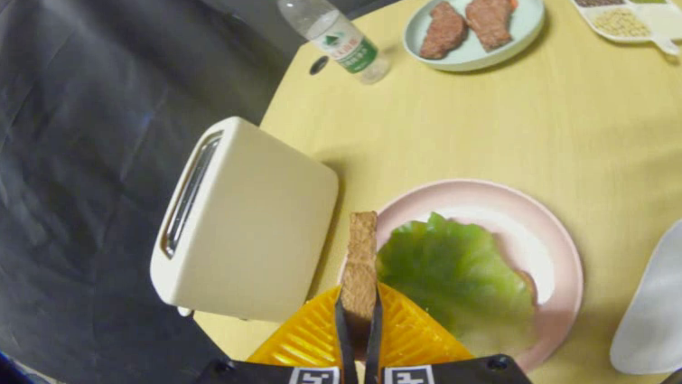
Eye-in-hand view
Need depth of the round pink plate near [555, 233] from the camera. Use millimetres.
about 171 mm

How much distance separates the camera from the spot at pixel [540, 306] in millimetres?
about 166 mm

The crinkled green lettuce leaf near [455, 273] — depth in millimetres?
about 208 mm

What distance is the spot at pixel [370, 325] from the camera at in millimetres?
about 113 mm

